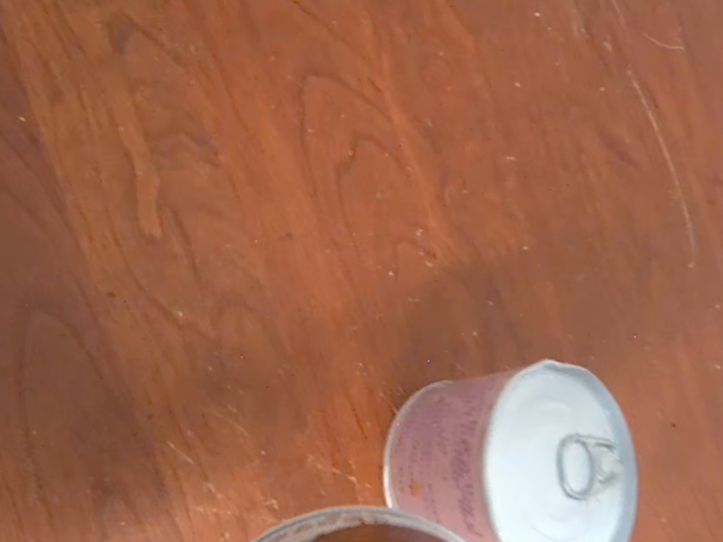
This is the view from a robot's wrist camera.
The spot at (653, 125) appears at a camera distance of 41.4 cm.
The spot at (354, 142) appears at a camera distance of 29.3 cm.
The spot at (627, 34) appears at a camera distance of 42.0 cm.
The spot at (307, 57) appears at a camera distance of 29.1 cm.
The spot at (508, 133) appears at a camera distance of 34.5 cm.
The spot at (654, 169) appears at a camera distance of 40.7 cm.
